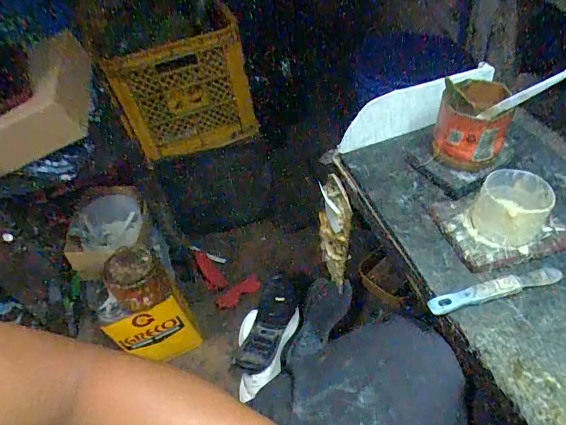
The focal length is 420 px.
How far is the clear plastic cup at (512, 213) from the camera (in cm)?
42.9
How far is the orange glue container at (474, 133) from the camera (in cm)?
49.4
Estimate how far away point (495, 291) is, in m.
0.40
